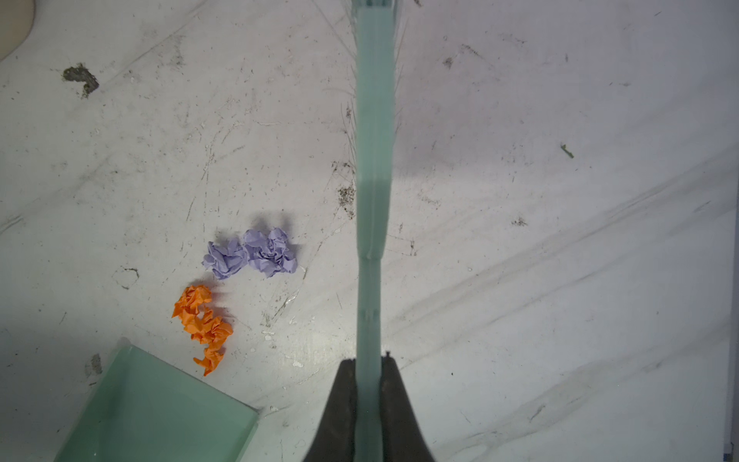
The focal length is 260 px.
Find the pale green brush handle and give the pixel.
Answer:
(372, 159)

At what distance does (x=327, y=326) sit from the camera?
240mm

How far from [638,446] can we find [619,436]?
2.1cm

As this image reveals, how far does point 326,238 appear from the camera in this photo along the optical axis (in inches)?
9.26

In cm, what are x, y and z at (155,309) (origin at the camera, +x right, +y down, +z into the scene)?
(-19.4, 7.5, 24.1)

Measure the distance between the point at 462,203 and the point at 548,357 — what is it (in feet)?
0.51

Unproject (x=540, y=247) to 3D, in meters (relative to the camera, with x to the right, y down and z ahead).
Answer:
(0.158, 0.020, 0.234)

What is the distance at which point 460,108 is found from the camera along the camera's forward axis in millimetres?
227

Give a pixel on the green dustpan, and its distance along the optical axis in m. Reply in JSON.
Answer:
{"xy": [160, 411], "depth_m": 0.247}

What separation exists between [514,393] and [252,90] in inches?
13.79

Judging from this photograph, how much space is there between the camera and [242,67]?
227 millimetres

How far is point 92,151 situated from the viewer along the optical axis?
0.764 ft

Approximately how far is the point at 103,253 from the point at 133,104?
13.0cm

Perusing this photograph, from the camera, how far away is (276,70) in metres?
0.23

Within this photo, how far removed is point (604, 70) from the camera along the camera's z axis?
22.4 cm

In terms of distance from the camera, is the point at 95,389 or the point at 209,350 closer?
the point at 209,350

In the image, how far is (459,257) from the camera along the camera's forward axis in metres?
0.23
